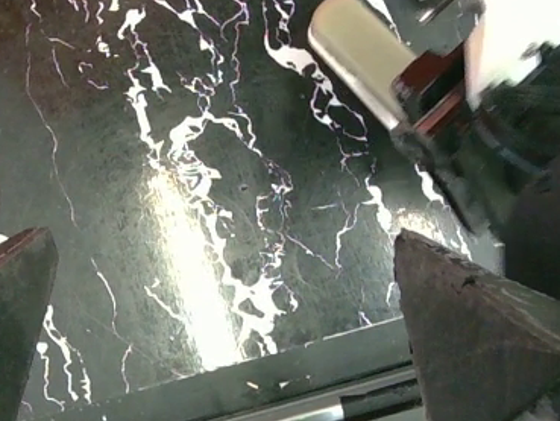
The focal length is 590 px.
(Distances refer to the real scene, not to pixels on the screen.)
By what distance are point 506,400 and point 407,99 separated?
0.14m

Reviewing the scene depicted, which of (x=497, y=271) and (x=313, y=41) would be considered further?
(x=497, y=271)

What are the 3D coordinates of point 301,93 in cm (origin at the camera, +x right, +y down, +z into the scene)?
(1.3, -7.3, 36.7)

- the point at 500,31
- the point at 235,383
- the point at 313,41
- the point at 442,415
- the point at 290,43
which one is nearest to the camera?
the point at 442,415

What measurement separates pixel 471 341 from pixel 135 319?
0.30 m

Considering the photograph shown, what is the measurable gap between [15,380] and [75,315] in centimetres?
26.8

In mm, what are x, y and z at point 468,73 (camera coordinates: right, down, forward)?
(63, -46, 202)

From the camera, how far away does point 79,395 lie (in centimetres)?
38.4

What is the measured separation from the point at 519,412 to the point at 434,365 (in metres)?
0.04

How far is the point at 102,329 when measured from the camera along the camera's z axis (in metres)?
0.38

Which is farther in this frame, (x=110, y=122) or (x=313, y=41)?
(x=110, y=122)

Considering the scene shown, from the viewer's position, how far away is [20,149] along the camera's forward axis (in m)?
0.36

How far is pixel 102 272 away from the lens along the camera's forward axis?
0.38m

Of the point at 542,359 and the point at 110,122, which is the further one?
the point at 110,122

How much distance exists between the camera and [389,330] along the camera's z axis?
15.36 inches

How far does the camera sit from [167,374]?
38.5 cm

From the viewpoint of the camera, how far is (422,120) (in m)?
0.22

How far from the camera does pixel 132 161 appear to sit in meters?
0.37

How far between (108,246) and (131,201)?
0.03m

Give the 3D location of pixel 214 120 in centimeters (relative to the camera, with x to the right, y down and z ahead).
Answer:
(-4.1, -5.6, 36.7)

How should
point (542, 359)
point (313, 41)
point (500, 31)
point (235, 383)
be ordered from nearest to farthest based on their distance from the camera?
point (542, 359) → point (500, 31) → point (313, 41) → point (235, 383)

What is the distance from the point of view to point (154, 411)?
0.39 metres

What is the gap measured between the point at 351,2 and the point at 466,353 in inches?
9.82
